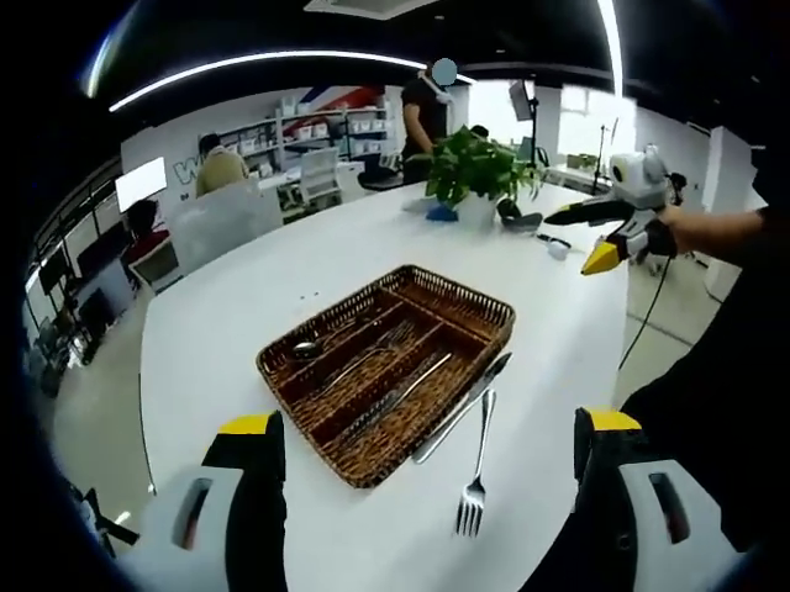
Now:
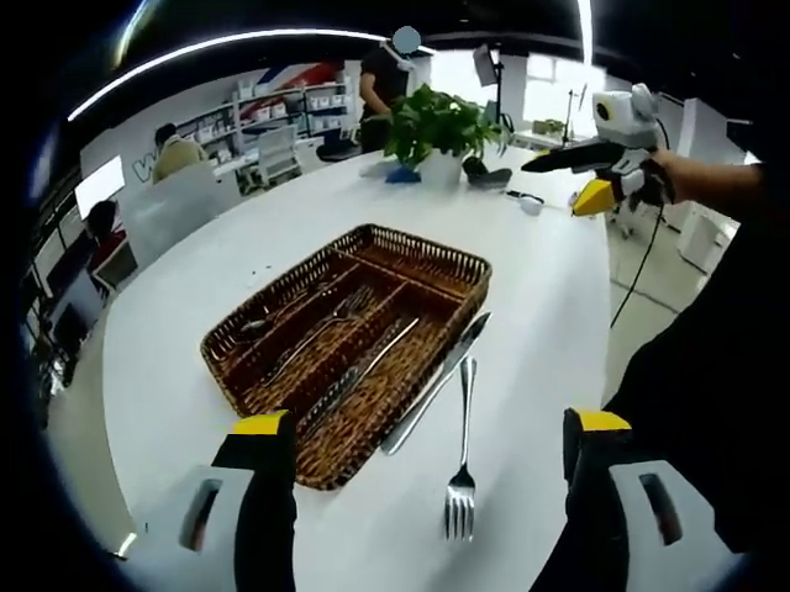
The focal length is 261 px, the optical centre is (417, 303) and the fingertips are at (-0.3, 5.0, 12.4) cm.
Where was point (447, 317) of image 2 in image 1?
[475, 355]
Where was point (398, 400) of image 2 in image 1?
[429, 419]
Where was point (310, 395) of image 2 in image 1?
[355, 410]
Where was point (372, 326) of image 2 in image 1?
[411, 358]
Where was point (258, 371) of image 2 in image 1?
[309, 386]
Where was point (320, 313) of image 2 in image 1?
[365, 342]
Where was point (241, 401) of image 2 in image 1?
[292, 410]
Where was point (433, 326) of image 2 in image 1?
[463, 361]
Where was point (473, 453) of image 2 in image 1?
[487, 468]
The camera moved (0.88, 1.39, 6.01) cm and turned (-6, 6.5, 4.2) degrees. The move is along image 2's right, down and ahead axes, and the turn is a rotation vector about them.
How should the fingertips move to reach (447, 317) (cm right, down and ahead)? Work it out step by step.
Match in image 1: (475, 355)
Lens distortion: small
Without the rotation = (475, 355) rotated by (6, -6.5, -4.2) degrees = (446, 323)
Disparity in y = 323 - 317 = 6 px, too small to triangulate
Estimated depth: about 32.9 cm
Right of the camera = (x - centre x) * depth / focal length = (447 - 417) * 32.9 / 261 = 3.8 cm
Down from the camera = (y - centre y) * depth / focal length = (317 - 303) * 32.9 / 261 = 1.8 cm
Offset = (right, down, depth) - fingertips = (3.8, 1.8, 32.9) - (-0.3, 5.0, 12.4) = (4.1, -3.2, 20.5) cm
Is that point where the fingertips would close? no
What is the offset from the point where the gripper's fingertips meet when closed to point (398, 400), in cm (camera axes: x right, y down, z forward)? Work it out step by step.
Match in image 1: (429, 419)
Lens distortion: too large to triangulate
Estimated depth: about 22.6 cm
Right of the camera: about -1.8 cm
Down from the camera: about 8.9 cm
Offset = (right, down, depth) - fingertips = (-1.8, 8.9, 22.6) - (-0.3, 5.0, 12.4) = (-1.5, 3.9, 10.2) cm
Is that point where the fingertips would close? no
